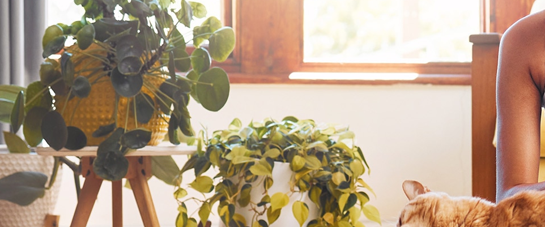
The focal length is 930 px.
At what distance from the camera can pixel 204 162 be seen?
2434mm

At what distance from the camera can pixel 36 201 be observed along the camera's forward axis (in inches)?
110

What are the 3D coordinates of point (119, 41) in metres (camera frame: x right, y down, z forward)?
(-0.37, -0.17, 2.24)

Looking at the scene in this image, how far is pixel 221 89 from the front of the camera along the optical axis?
7.80 ft

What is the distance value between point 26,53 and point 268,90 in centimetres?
89

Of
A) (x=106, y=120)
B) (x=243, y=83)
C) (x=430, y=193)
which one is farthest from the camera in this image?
(x=243, y=83)

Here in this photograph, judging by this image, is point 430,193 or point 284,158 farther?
point 284,158

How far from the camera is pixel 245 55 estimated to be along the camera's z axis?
3478 mm

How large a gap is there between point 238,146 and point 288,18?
1.24 metres

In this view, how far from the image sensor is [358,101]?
354 centimetres

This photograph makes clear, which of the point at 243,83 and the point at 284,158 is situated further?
the point at 243,83

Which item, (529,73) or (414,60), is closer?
(529,73)

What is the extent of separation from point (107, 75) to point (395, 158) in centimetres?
157

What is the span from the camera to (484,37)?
7.99 feet

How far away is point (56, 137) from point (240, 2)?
136cm

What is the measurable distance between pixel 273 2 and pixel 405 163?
0.80 metres

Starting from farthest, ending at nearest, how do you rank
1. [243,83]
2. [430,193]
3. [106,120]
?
[243,83] → [106,120] → [430,193]

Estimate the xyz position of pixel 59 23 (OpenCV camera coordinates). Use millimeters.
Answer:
(-541, -228, 2362)

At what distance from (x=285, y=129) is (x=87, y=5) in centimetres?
60

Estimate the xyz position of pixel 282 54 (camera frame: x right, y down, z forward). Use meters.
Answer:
(0.04, -0.22, 3.50)

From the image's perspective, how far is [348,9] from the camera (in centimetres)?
361

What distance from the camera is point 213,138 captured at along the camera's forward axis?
2475mm

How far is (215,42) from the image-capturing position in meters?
2.43
